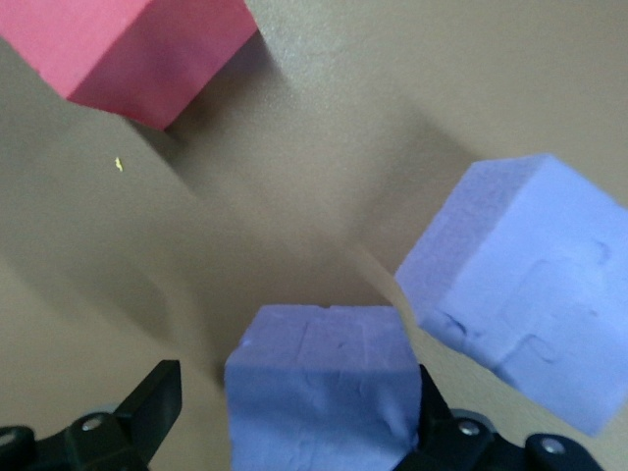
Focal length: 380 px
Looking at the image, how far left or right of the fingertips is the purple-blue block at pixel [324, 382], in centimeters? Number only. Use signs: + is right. 1.3
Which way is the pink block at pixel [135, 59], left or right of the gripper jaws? left
